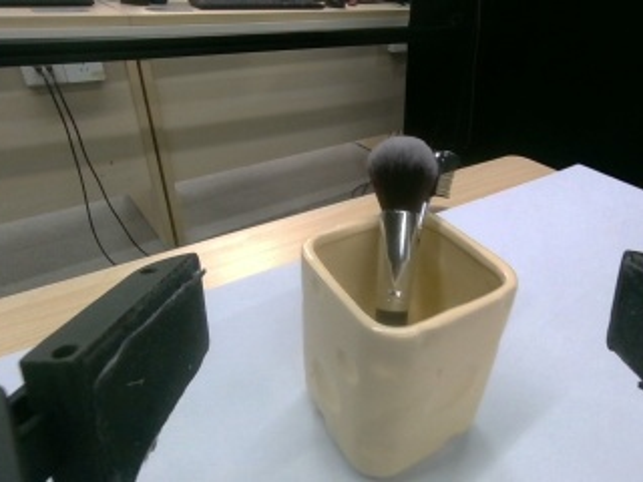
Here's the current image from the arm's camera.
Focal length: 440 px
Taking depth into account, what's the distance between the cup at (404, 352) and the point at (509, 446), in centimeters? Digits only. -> 12.5
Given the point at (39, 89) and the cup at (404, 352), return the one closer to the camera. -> cup at (404, 352)
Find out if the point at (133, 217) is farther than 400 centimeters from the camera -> no
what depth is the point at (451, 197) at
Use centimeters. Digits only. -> 52.3
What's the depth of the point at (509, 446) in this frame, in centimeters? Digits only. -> 23.4
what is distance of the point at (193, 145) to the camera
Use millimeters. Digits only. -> 1438
